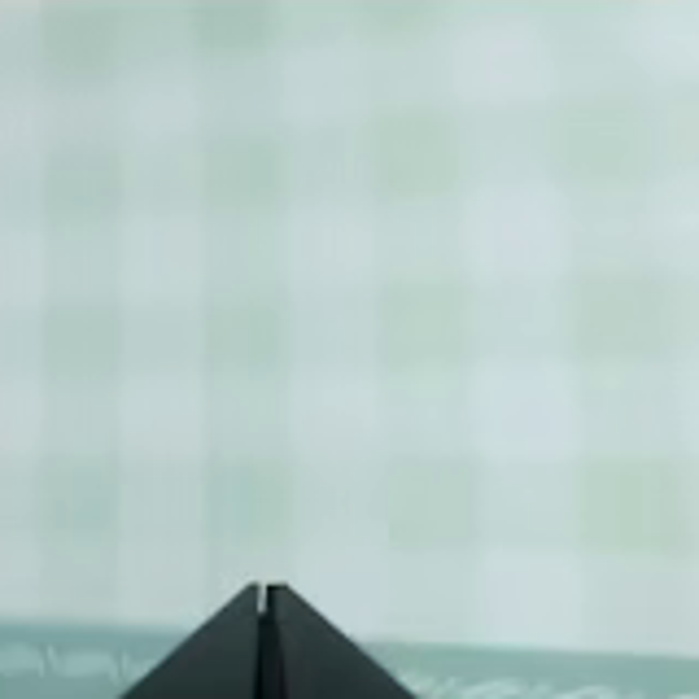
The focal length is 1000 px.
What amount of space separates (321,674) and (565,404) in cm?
30.8

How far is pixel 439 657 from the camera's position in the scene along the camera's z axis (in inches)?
16.76

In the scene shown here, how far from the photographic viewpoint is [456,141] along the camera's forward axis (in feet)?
1.539

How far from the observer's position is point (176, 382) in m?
0.472

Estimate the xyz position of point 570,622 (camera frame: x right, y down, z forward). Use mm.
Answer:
(91, 113, 419)

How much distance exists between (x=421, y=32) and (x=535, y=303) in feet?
0.465

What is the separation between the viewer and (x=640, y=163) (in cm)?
45.2

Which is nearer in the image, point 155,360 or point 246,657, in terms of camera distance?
point 246,657

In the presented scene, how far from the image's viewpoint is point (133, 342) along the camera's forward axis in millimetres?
480

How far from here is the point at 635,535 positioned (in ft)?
1.384

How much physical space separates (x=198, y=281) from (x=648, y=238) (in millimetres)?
202

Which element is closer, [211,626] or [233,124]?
[211,626]

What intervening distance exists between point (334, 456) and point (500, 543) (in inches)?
3.22

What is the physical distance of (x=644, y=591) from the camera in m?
0.417

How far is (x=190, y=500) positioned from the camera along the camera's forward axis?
18.07 inches

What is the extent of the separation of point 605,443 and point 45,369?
264mm

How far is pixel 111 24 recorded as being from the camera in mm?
522

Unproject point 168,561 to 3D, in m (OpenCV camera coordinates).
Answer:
(-0.084, 0.099, 0.455)

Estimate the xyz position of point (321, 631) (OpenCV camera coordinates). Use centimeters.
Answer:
(-0.5, 4.7, 16.6)

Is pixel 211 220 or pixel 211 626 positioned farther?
pixel 211 220

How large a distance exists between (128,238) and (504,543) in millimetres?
230
